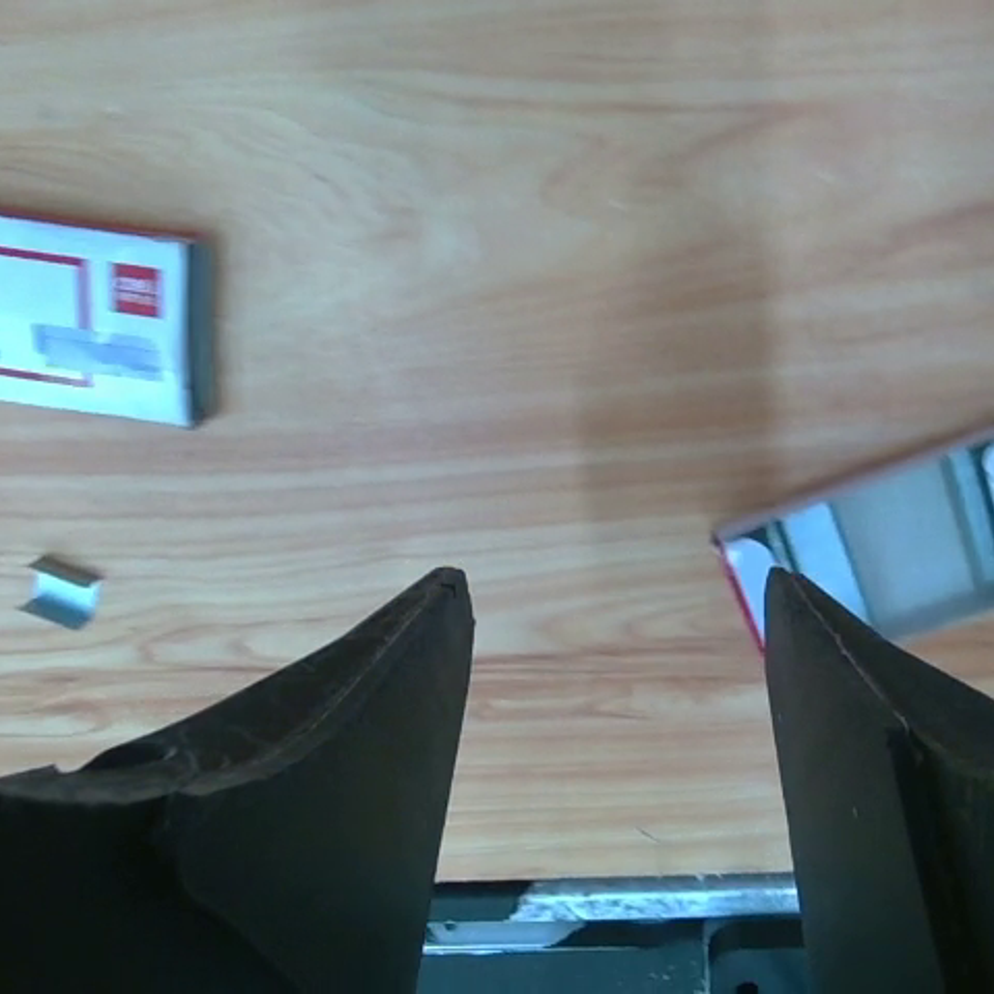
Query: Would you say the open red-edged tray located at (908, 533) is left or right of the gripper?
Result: right
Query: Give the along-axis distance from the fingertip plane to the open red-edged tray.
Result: 37 millimeters
